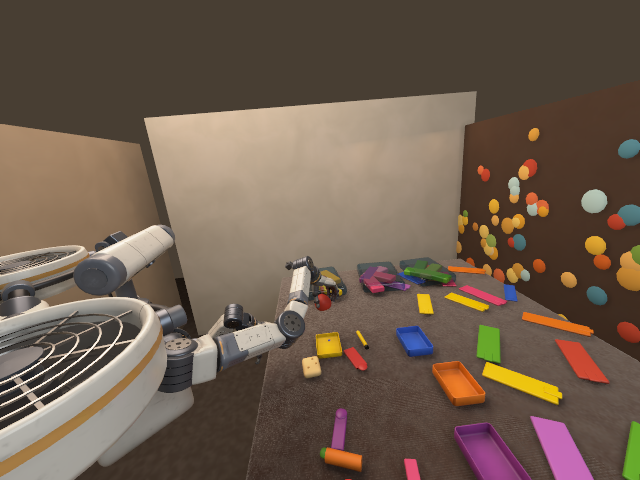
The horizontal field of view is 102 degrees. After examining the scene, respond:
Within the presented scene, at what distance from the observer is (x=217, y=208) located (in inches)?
86.99

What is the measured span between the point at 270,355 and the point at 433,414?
2.030 feet

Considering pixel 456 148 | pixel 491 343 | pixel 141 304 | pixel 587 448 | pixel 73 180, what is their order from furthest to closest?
pixel 456 148
pixel 73 180
pixel 491 343
pixel 587 448
pixel 141 304

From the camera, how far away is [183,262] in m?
2.317

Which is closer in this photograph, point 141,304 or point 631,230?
point 141,304

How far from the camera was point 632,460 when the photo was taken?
0.600m

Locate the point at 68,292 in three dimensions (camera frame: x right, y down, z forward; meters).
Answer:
(-1.429, 0.298, 1.469)

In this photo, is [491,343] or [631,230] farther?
[631,230]

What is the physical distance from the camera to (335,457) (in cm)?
64.6

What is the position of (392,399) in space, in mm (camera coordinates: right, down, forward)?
(230, 506, 821)

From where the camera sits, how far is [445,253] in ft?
8.086

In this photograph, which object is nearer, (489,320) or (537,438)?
(537,438)

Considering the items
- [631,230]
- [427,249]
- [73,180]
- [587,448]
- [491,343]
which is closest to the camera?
[587,448]

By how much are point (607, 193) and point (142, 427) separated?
1.925 m

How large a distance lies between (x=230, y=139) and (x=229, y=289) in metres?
1.320

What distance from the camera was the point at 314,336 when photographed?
3.802 ft

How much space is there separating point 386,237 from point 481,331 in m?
1.368

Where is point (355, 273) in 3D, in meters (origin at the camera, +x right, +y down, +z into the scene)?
(0.244, 0.230, 1.779)

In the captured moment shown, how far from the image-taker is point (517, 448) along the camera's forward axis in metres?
0.656

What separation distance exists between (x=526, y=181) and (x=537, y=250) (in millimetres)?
435

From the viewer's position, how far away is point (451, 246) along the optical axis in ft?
8.036

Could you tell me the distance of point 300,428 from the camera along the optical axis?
2.479 ft

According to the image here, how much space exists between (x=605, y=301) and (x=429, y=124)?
160.9 centimetres
